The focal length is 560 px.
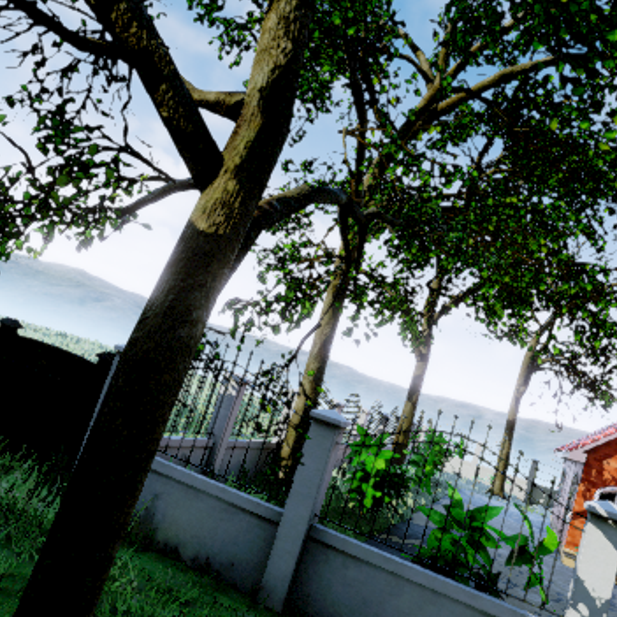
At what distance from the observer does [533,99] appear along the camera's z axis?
52.8 ft

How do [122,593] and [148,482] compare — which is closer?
[122,593]

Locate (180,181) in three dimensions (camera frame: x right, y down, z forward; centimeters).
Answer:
(-70, -70, 311)

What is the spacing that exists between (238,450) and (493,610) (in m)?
7.23

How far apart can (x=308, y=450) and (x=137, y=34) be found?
576 cm

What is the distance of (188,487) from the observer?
25.2ft

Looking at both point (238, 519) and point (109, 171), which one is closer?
point (109, 171)

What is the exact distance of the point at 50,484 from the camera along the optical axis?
8.16 meters

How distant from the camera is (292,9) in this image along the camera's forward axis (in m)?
2.32

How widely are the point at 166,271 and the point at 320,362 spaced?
37.6 feet

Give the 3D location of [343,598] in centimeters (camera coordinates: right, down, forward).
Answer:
(43, 341, 664)

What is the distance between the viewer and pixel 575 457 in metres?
17.7

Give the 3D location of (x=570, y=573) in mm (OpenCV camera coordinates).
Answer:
(7367, 7425, 15513)

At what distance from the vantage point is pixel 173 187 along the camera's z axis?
3.14 m

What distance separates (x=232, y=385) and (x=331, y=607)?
5.48 meters

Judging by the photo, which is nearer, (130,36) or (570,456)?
(130,36)

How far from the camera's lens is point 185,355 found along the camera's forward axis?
204 centimetres

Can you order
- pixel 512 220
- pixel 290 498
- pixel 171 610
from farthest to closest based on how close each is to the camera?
pixel 512 220
pixel 290 498
pixel 171 610

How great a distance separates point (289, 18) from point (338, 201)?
1.45 m

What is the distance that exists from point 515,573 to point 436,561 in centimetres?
799

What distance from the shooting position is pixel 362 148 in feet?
37.2

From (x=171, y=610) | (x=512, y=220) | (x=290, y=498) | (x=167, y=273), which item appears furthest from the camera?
(x=512, y=220)

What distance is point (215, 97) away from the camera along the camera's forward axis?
2447 millimetres
